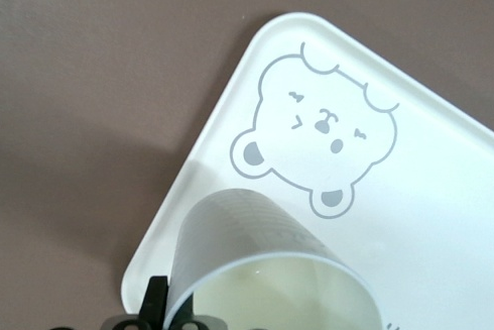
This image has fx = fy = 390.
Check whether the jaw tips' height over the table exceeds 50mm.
Yes
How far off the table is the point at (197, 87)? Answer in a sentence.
It's 0mm up.
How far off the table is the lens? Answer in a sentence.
It's 240mm up.
